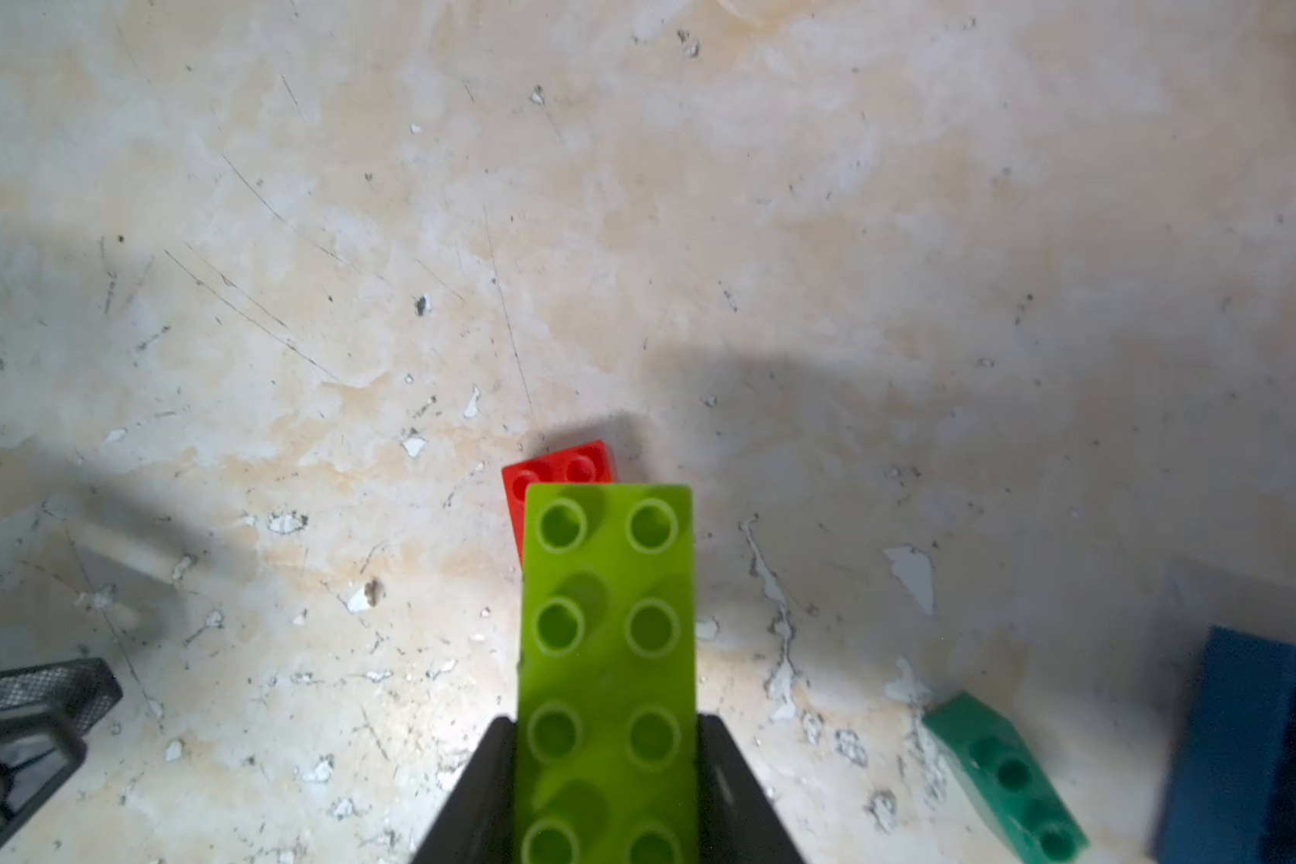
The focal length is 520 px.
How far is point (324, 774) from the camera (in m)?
0.17
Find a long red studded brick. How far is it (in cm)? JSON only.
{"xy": [554, 468], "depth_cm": 15.4}
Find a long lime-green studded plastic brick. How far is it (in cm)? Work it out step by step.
Pixel: (610, 632)
Opposite edges: (517, 690), (696, 692)
Size in pixels = sqrt((696 - 517)^2 + (692 - 690)^2) = 179 px
Actual size ≈ 2.9 cm
Distance from the camera = focal length * actual size / size in pixels = 520 * 2.9 / 179 = 8.4 cm
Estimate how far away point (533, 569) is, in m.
0.09
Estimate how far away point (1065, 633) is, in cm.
14.2
